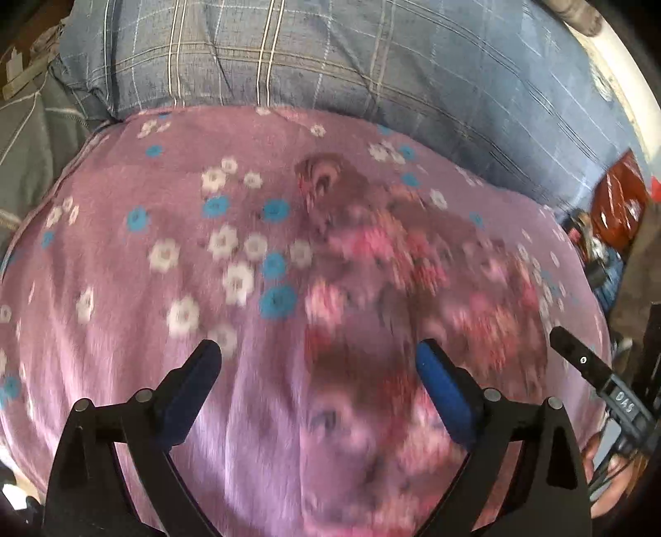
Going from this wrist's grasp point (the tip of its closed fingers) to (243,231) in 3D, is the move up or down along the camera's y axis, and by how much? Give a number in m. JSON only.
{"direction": "up", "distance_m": 0.065}

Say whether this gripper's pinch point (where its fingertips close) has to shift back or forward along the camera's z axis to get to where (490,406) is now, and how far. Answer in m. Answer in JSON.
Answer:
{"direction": "back", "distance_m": 0.070}

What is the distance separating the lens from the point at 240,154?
213 mm

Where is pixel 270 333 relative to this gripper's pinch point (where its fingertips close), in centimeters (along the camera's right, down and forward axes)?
(-3.2, 0.1, 1.8)

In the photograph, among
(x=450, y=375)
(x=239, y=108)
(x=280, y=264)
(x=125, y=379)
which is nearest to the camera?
(x=450, y=375)

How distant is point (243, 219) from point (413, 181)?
0.721ft

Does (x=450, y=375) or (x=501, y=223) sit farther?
(x=501, y=223)

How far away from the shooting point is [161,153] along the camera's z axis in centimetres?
19.2

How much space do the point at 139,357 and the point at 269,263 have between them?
0.351 ft

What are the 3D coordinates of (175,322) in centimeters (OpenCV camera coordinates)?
(-8.8, 2.9, 13.2)

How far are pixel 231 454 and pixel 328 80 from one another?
1.376ft

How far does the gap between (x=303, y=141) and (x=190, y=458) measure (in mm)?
293

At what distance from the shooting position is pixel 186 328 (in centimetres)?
13.3

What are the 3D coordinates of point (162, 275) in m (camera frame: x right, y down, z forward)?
(-0.104, 0.001, 0.141)

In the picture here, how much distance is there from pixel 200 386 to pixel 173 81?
1.442 ft

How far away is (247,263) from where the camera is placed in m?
0.165

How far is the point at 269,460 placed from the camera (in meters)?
0.114

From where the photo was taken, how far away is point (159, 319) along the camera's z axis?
129 millimetres

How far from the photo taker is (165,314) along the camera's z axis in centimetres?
13.2

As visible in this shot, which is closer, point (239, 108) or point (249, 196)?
point (249, 196)

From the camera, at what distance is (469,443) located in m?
0.056

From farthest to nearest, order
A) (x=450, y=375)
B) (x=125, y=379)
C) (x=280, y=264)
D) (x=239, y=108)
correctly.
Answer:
1. (x=239, y=108)
2. (x=280, y=264)
3. (x=125, y=379)
4. (x=450, y=375)

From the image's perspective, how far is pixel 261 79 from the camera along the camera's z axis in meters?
0.281

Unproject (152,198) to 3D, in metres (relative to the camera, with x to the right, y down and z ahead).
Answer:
(-0.138, -0.061, 0.165)

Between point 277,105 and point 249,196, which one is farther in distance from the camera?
point 277,105

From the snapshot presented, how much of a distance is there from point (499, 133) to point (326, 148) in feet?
1.045

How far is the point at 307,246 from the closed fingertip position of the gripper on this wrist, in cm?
7.8
